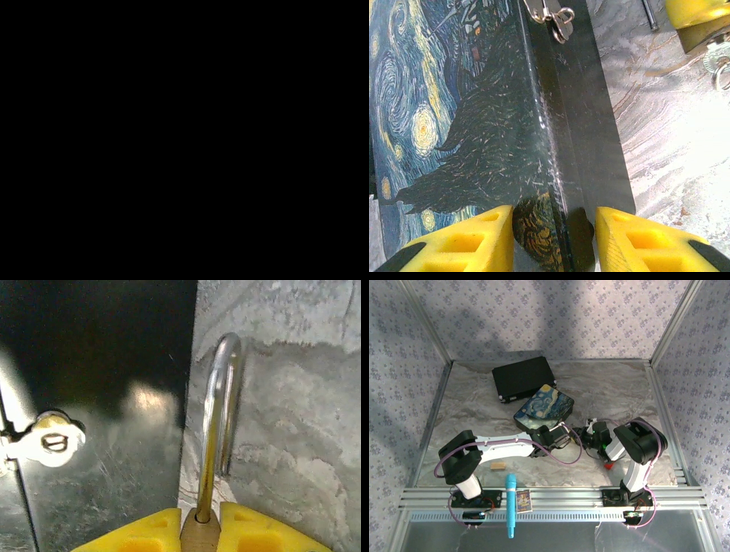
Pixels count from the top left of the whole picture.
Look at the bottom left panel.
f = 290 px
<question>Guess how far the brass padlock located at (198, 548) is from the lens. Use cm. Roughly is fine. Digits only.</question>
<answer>8</answer>
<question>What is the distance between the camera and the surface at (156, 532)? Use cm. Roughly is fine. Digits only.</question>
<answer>7</answer>
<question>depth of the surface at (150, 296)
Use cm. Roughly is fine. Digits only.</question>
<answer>10</answer>
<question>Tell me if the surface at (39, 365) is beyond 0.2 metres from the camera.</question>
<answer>Nope</answer>
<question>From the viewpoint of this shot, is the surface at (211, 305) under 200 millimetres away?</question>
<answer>Yep</answer>
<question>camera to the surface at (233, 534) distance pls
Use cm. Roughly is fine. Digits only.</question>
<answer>7</answer>
